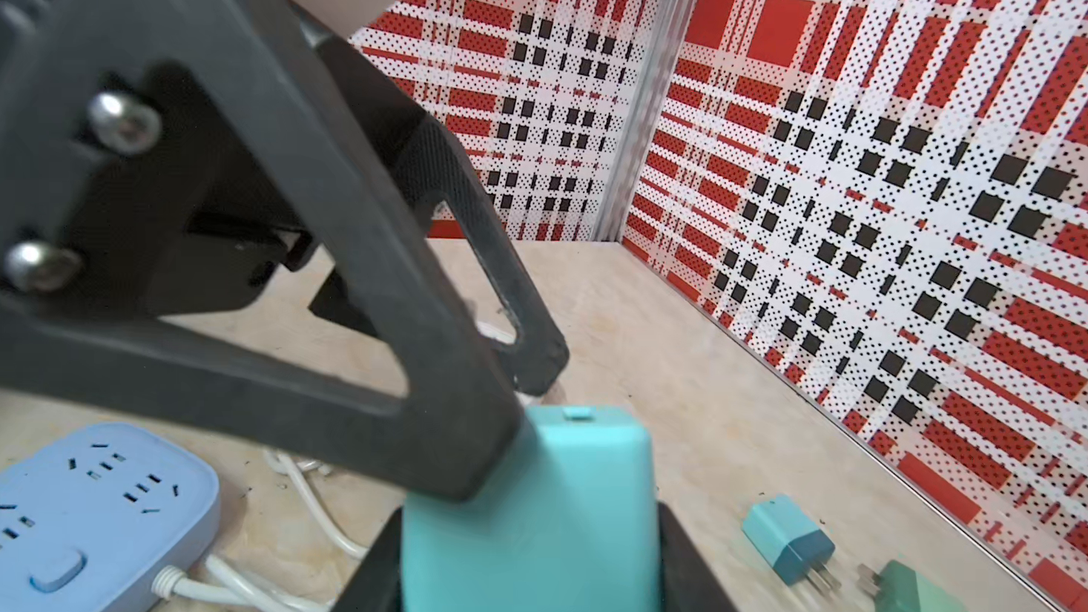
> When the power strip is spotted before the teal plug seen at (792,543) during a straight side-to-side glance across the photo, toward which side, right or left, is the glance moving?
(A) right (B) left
(A) right
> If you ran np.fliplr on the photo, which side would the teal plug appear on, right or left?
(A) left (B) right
(A) left
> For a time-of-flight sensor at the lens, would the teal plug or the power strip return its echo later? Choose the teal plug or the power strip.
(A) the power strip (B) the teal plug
(B) the teal plug
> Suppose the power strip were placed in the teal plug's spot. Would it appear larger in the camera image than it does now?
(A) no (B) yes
(A) no
